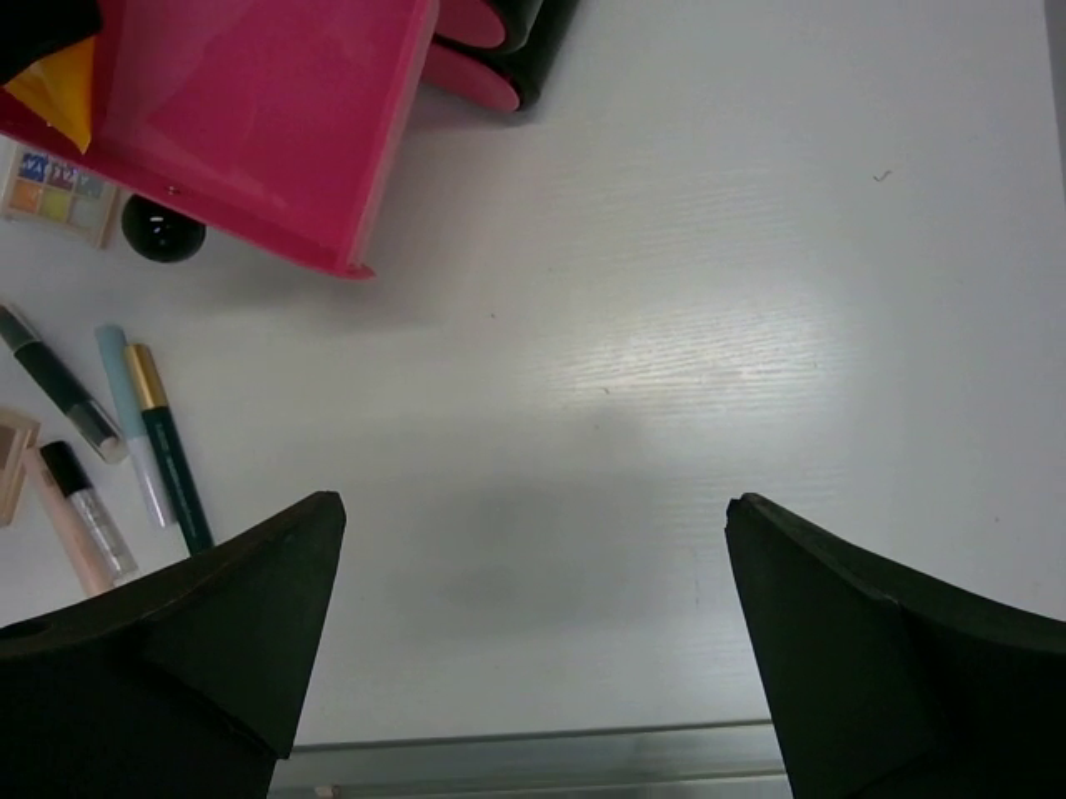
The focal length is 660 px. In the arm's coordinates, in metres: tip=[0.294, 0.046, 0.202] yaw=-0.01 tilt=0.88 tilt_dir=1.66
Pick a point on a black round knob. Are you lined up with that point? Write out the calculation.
Black round knob: pixel (160, 233)
Going straight down, the gripper lands at: (579, 453)
Offset right in the picture ≈ -0.167 m
Offset up in the picture ≈ 0.095 m
Picture right, in the arm's axes = (cos(yaw), sin(yaw)) = (cos(-0.01), sin(-0.01)) = (1.000, -0.010)
Picture up, in the arm's axes = (-sin(yaw), cos(yaw)) = (0.010, 1.000)
Move = offset right · picture right + offset up · picture up = -0.167 · (1.000, -0.010) + 0.095 · (0.010, 1.000) = (-0.166, 0.097) m
Goal = tip + move = (0.294, 0.046) + (-0.166, 0.097) = (0.128, 0.143) m
Length of the move = √((-0.166)² + 0.097²) = 0.192 m
Lined up (within 0.02 m)? 0.192 ≥ 0.02, so no
